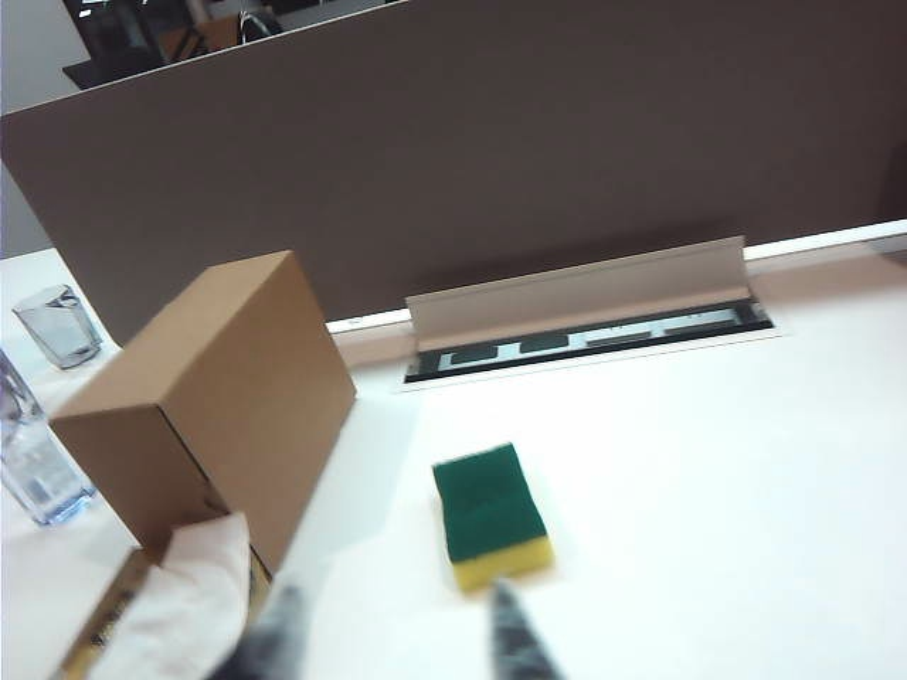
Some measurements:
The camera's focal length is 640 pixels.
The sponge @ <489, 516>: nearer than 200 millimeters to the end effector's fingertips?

no

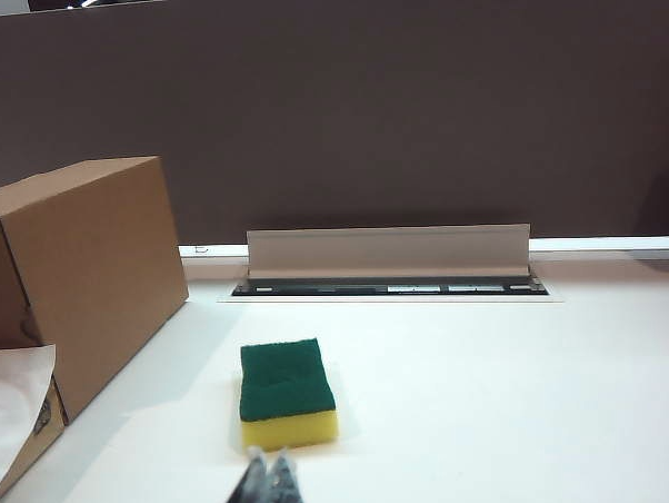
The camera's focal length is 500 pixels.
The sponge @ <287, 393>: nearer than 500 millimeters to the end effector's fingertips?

yes

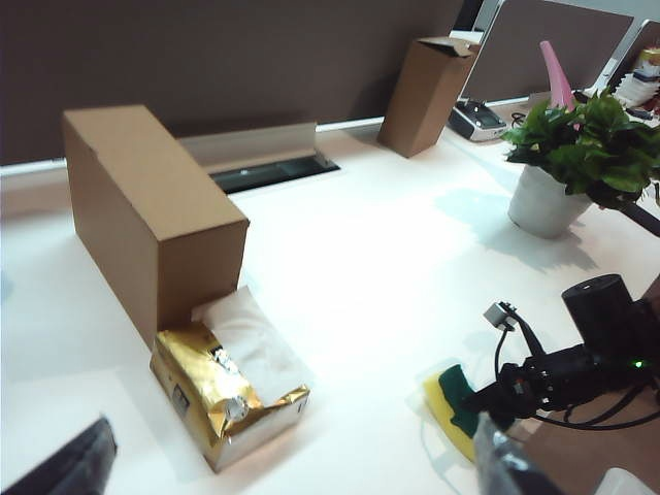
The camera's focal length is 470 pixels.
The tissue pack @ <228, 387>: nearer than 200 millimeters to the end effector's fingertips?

no

